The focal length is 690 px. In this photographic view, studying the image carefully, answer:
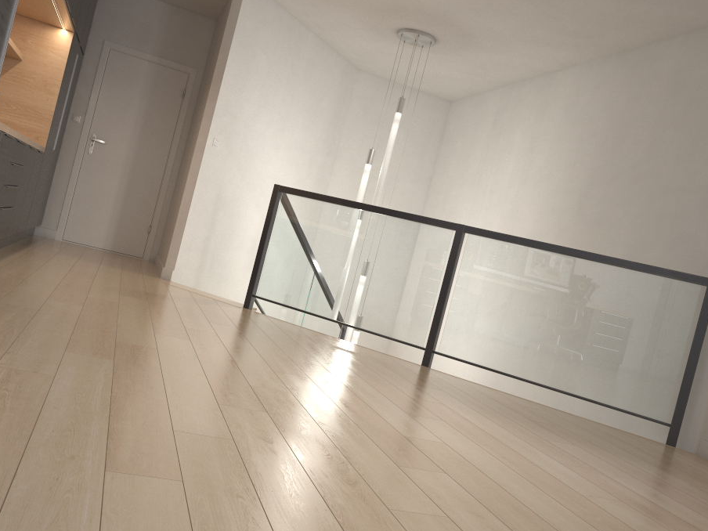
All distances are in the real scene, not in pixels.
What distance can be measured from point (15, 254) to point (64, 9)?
6.20 feet

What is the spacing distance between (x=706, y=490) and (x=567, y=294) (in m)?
1.57

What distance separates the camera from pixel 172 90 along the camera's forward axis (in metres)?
7.39

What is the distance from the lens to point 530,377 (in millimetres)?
4468

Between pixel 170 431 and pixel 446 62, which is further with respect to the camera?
pixel 446 62

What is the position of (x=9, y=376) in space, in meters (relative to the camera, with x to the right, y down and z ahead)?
(-1.05, 0.34, 2.11)

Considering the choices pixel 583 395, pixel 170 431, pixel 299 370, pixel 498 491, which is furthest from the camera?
pixel 583 395

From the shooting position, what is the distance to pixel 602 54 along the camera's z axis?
223 inches

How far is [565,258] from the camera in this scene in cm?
445

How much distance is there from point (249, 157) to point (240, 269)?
3.66ft

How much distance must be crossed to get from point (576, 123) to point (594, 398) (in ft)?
8.48

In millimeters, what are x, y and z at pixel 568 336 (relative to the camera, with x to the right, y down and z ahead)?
(1346, 445, 4394)

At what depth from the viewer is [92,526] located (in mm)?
1310

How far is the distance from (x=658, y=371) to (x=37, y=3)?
5.09 meters

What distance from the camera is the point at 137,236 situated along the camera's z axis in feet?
24.4

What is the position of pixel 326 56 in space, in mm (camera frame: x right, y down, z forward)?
(-296, -2215, 7348)

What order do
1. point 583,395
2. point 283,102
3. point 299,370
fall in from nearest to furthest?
1. point 299,370
2. point 583,395
3. point 283,102

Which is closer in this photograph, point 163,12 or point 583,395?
point 583,395

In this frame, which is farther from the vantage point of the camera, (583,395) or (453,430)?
(583,395)

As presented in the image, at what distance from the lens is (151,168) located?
7.40 m

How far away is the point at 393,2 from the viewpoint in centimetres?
568

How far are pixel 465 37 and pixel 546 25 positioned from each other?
89cm

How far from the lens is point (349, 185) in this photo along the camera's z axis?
26.6ft
